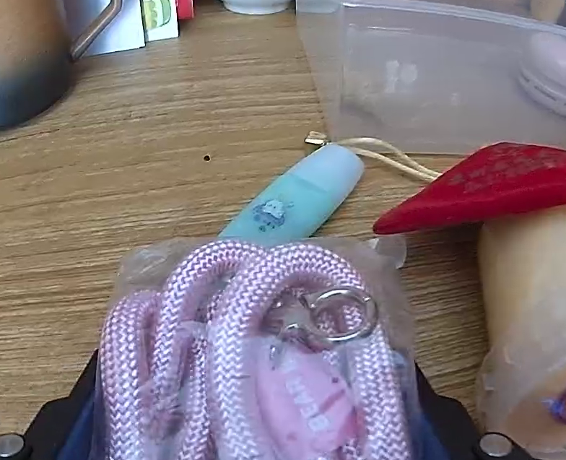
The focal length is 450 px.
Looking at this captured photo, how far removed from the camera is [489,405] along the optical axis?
9.1cm

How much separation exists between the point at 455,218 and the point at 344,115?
85mm

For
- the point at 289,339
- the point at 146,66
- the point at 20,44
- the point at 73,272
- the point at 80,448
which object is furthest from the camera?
the point at 146,66

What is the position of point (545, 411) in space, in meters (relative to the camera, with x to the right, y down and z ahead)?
(0.061, 0.041, 0.083)

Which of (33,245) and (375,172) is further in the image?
(375,172)

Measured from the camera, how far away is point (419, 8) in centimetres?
13.9

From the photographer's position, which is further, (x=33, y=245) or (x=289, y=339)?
(x=33, y=245)

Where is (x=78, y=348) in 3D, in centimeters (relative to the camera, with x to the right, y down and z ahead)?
(-6.3, 3.7, 12.4)

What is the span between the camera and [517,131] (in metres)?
0.189

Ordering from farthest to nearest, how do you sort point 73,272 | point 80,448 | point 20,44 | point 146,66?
point 146,66
point 20,44
point 73,272
point 80,448

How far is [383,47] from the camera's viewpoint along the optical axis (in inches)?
6.05

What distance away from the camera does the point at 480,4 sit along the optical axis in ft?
0.928

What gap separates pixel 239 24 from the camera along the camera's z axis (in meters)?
0.295

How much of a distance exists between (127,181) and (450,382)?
145mm

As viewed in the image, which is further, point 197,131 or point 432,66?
point 197,131

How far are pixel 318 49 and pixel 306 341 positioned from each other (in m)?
0.155

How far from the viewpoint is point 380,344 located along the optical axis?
0.101 m

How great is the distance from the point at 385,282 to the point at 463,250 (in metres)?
0.059

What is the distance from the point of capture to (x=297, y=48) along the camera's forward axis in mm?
271

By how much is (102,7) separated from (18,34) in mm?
66

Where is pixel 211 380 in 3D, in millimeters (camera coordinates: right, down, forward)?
(-16, 33, 94)

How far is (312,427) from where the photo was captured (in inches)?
3.47
